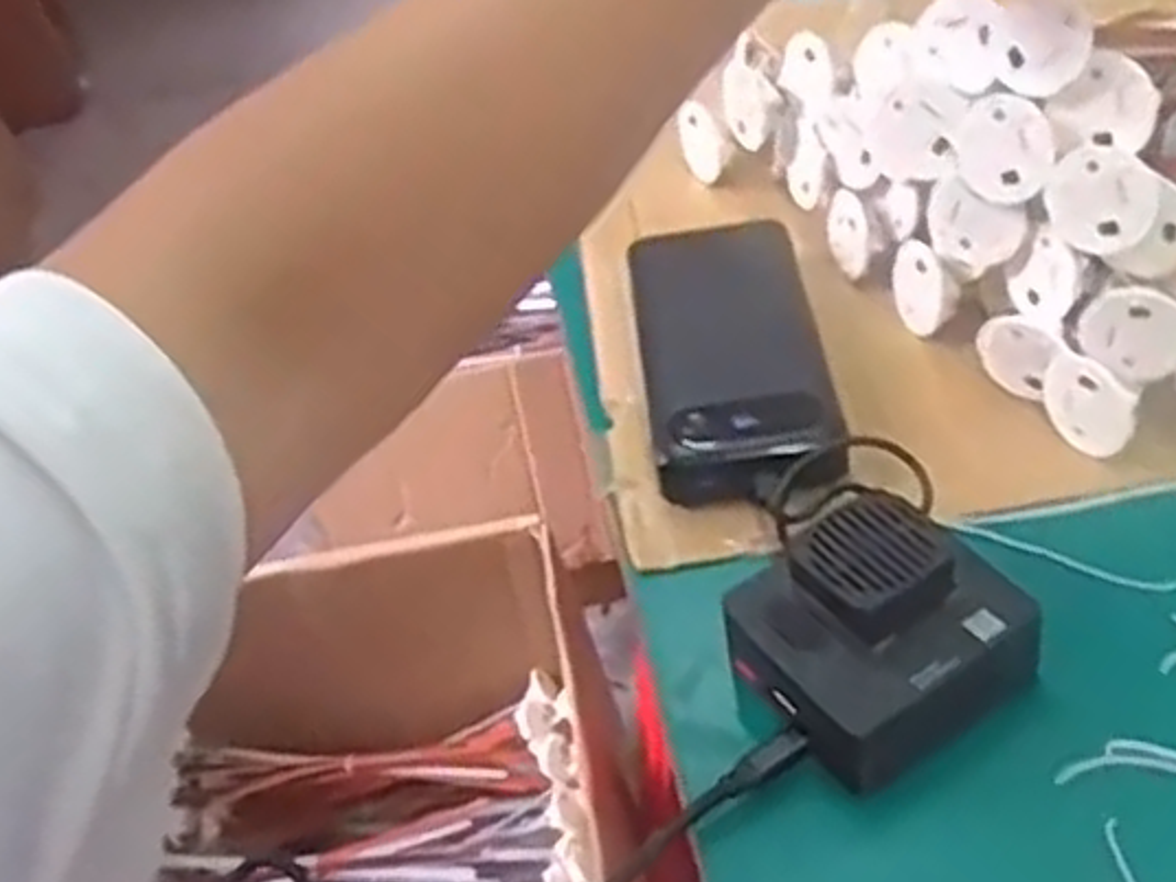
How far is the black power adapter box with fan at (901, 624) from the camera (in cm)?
42.1
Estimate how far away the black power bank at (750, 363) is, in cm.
54.9
